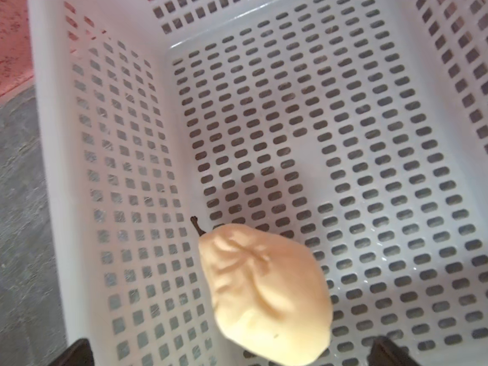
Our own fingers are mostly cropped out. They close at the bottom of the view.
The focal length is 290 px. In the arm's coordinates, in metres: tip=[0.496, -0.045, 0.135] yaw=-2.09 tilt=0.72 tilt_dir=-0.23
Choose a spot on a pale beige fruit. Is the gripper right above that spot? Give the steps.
Pale beige fruit: at (272, 309)
Going straight down, the gripper lands at: (254, 325)
Offset right in the image ≈ 0.009 m
Offset up in the image ≈ 0.008 m
Image right, in the arm's axes = (cos(yaw), sin(yaw)) = (cos(-2.09), sin(-2.09)) = (-0.496, -0.868)
Image up, in the arm's axes = (-sin(yaw), cos(yaw)) = (0.868, -0.496)
Move = offset right * image right + offset up * image up = 0.009 * (-0.496, -0.868) + 0.008 * (0.868, -0.496) = (0.002, -0.012) m
New position = tip + move = (0.496, -0.045) + (0.002, -0.012) = (0.498, -0.057) m
Length of the move = sqrt(0.002^2 + (-0.012)^2) = 0.012 m
Lined up (within 0.02 m)? 0.012 < 0.02, so yes
